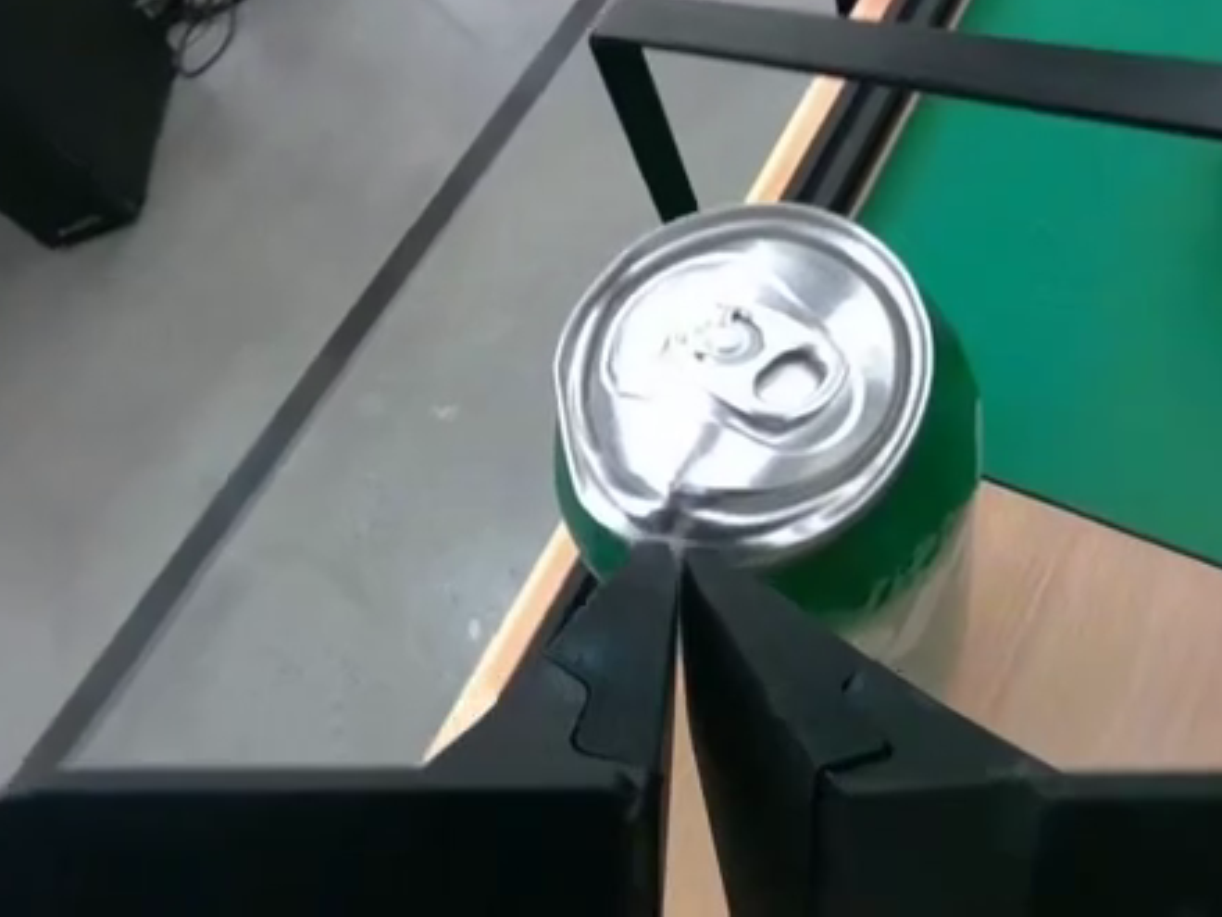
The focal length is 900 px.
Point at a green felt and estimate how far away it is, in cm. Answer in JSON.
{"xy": [1217, 323], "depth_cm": 26.8}
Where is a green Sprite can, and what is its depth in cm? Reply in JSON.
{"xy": [767, 443], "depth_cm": 11.3}
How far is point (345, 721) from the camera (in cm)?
122.4
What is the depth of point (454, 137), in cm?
173.1
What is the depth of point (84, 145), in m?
1.880
